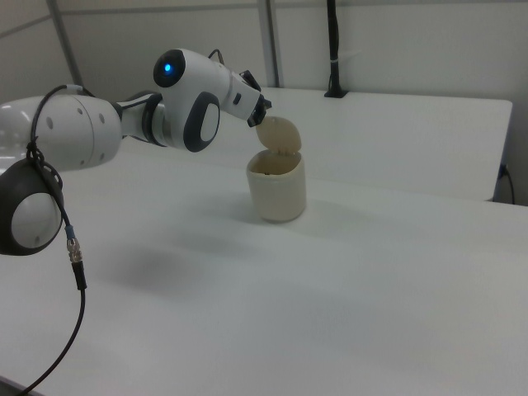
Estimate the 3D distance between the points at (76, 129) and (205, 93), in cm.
29.0
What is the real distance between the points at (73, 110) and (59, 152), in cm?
6.2
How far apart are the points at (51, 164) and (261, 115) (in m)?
0.544
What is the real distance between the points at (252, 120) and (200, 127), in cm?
21.9
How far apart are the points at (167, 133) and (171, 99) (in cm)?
6.6
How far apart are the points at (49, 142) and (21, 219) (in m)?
0.124
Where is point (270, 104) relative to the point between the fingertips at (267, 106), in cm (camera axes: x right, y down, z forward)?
0.6, -0.1, -1.3
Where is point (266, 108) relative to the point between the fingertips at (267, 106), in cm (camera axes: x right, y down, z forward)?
-0.4, 1.1, -2.7
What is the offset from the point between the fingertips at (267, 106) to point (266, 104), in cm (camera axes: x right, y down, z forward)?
-0.4, 0.2, -3.3
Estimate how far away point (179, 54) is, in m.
0.871
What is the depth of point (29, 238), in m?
0.587
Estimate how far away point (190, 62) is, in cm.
86.9
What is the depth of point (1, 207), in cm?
56.5
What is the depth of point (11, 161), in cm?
61.7
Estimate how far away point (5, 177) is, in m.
0.586
